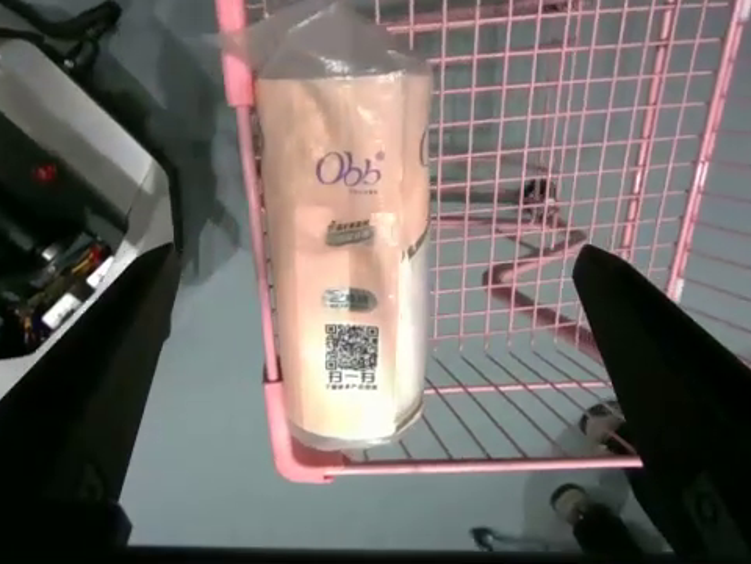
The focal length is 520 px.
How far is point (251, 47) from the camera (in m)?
0.226
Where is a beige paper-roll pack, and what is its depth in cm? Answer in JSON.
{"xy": [341, 124], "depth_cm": 21.1}
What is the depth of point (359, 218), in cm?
22.5
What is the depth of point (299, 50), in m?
0.216
